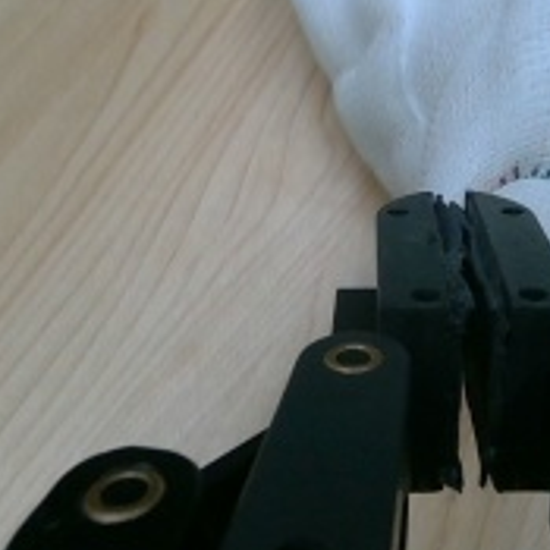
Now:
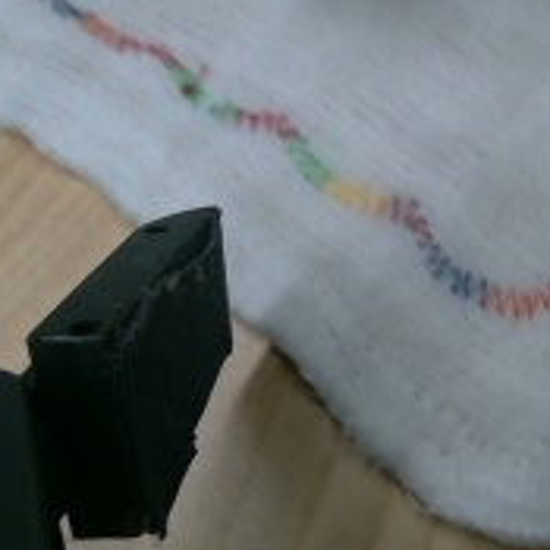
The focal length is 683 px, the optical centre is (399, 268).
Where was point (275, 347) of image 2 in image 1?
hidden
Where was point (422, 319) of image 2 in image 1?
hidden
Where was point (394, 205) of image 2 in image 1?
hidden
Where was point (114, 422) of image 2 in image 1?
on the gripper
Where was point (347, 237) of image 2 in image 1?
hidden
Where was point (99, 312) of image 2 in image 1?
on the gripper
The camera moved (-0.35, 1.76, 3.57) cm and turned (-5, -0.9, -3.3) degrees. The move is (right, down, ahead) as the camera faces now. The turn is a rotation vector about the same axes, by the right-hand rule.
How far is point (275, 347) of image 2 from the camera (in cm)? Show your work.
In image 1: hidden, so can't triangulate
Depth ≈ 11.1 cm
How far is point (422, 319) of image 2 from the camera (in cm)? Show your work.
In image 1: hidden, so can't triangulate
Depth ≈ 11.1 cm
